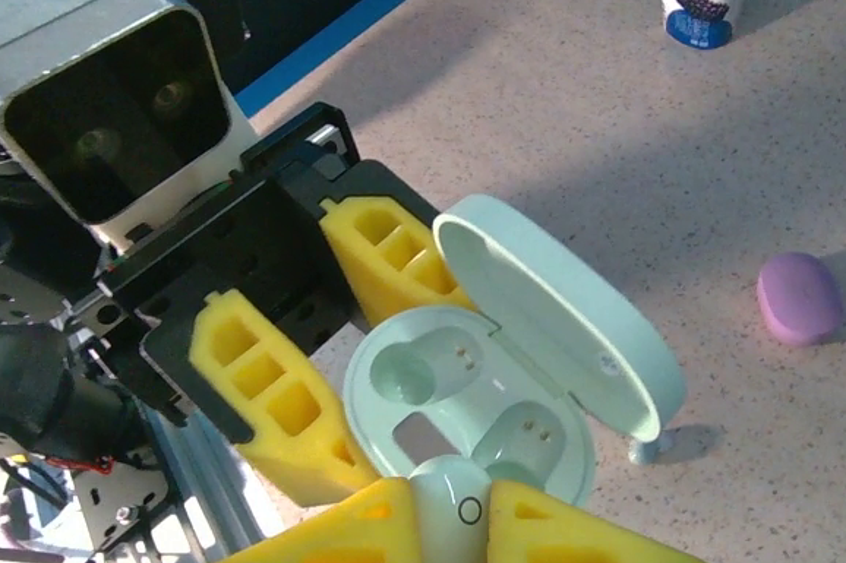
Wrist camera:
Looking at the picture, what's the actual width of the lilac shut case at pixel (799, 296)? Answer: approx. 4.5cm
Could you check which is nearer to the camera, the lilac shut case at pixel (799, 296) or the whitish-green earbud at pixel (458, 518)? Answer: the whitish-green earbud
